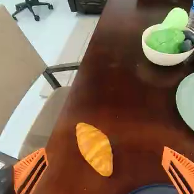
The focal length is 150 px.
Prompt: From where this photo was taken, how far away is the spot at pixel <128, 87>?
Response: 0.451 m.

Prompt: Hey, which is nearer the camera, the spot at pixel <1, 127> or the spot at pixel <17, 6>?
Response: The spot at pixel <1, 127>.

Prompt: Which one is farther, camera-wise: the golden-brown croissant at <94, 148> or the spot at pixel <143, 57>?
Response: The spot at pixel <143, 57>.

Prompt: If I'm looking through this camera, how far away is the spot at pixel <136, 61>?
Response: 0.524 m.

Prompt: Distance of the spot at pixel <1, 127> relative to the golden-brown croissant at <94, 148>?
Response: 0.461 m.

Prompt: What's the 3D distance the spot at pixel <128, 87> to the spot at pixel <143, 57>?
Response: 0.154 m.

